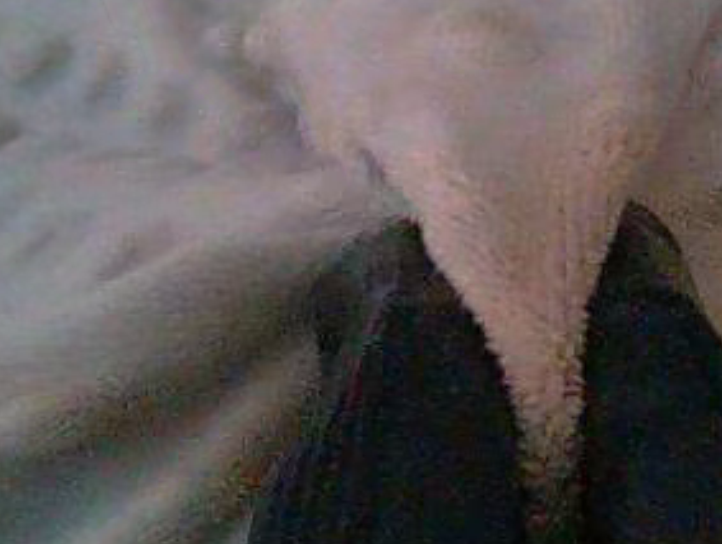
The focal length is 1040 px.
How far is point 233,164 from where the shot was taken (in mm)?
122

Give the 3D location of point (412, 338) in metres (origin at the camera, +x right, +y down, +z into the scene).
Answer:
(0.003, 0.004, 0.068)

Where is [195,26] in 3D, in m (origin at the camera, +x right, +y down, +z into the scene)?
(-0.024, -0.036, 0.150)

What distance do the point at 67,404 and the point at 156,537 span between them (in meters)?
0.01

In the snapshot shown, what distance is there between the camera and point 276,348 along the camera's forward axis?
3.78 inches

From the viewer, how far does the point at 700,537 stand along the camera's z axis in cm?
6.0

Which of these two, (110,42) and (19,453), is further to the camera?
(110,42)

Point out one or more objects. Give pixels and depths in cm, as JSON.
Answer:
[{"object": "pillow", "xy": [70, 348], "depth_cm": 9.0}]

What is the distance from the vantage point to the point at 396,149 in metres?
0.09

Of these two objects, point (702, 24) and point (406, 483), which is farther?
point (702, 24)

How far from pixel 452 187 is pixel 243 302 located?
0.99 inches

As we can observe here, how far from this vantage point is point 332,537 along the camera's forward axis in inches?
2.40

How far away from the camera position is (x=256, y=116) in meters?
0.13

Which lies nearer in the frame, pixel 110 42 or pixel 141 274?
pixel 141 274

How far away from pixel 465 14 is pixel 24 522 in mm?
65

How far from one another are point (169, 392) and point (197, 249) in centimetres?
1.3

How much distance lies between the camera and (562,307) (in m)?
0.07

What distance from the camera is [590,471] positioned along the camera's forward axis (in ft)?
0.21
